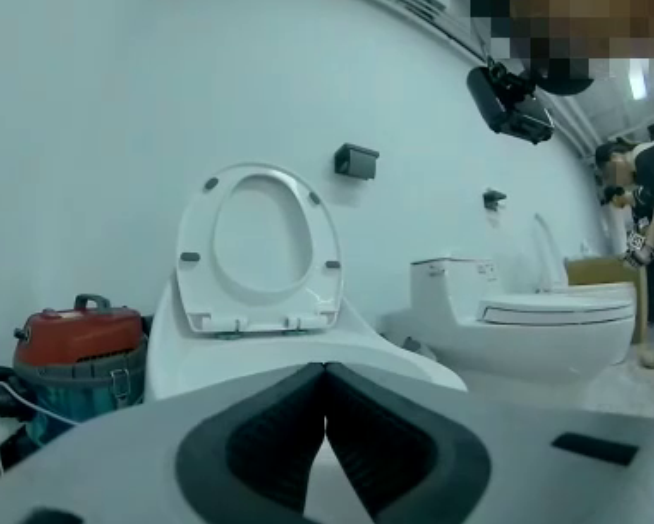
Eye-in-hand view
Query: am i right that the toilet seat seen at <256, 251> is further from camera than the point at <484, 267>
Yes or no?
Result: no
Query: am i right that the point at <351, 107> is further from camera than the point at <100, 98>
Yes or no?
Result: yes
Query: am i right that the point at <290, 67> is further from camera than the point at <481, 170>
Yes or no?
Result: no
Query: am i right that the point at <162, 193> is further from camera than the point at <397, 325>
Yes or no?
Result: no
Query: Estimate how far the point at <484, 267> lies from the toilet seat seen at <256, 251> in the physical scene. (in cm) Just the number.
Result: 90.9
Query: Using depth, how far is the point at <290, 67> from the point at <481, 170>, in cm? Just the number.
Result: 140.5
